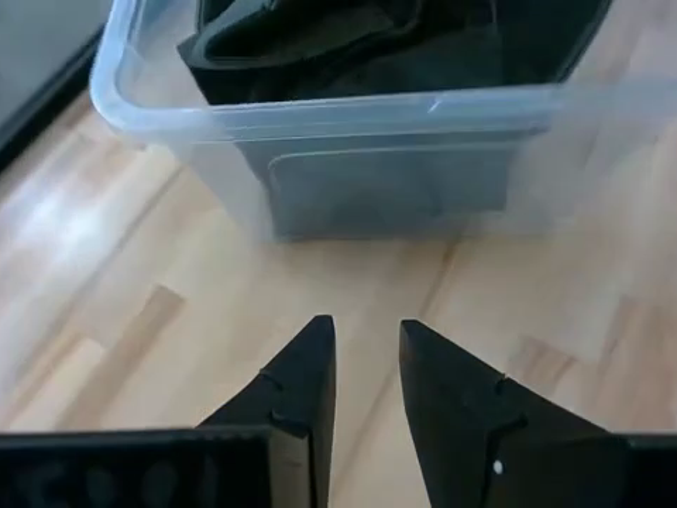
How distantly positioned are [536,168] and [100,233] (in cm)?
29.5

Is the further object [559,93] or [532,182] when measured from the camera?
[532,182]

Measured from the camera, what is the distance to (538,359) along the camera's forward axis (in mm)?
262

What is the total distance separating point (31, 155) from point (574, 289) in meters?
0.42

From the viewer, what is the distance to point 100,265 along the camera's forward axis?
12.64 inches

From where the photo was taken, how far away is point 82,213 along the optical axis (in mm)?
342

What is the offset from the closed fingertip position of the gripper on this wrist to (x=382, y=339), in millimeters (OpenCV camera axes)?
(19, 32, 167)

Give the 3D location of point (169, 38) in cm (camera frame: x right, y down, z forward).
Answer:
(-8.8, -11.2, 23.5)

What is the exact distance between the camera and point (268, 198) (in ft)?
0.85

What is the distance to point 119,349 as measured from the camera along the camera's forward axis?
293 millimetres

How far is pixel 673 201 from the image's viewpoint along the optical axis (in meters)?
0.29

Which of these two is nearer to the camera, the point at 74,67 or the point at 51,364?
the point at 51,364

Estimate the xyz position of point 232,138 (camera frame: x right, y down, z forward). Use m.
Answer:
(-0.043, -0.047, 0.185)

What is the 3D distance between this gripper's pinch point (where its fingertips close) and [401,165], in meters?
0.14

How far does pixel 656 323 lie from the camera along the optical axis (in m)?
0.26

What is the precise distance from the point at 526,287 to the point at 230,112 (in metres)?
0.20

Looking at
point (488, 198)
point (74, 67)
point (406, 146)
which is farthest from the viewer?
point (74, 67)

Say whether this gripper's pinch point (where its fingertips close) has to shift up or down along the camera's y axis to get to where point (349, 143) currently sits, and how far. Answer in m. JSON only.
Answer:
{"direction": "up", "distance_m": 0.070}

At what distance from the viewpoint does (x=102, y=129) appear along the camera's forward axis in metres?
0.38

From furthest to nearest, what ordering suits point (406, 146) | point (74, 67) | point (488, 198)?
point (74, 67), point (488, 198), point (406, 146)

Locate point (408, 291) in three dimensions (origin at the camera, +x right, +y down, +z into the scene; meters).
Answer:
(0.044, 0.023, 0.288)

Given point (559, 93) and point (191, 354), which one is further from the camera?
point (191, 354)

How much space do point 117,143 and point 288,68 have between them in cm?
20.8

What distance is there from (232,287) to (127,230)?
3.81 inches

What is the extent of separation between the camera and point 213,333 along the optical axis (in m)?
0.29

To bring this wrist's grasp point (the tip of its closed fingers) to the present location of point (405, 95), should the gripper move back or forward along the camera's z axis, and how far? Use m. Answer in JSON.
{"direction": "forward", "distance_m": 0.064}

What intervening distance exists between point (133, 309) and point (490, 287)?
0.23 metres
